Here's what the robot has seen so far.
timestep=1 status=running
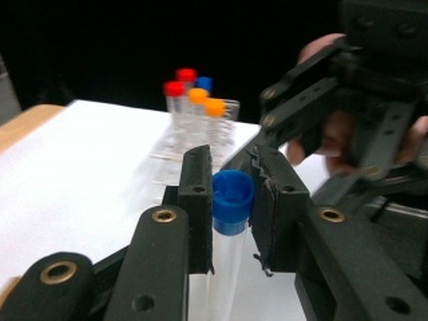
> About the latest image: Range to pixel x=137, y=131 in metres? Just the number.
0.487
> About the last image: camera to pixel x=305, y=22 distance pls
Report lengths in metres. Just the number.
0.785
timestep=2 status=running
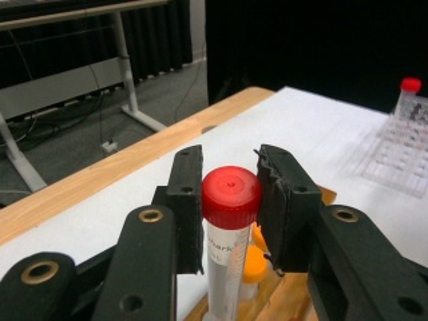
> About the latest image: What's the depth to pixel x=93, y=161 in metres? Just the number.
1.555
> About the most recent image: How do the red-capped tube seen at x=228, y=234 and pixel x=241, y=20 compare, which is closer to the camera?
red-capped tube seen at x=228, y=234
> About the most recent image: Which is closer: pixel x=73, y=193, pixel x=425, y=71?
pixel x=73, y=193
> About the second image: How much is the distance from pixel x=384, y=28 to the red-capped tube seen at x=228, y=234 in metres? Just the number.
1.101
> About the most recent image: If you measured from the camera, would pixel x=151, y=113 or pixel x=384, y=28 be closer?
pixel x=384, y=28
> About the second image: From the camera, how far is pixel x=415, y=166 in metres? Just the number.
0.404
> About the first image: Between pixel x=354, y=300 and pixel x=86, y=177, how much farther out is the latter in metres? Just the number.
0.340
